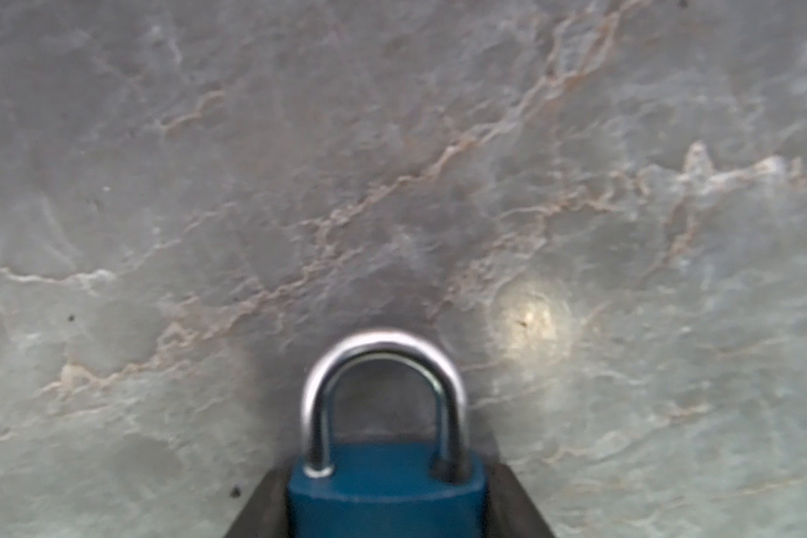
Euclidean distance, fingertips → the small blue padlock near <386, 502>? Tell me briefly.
About 14 mm.

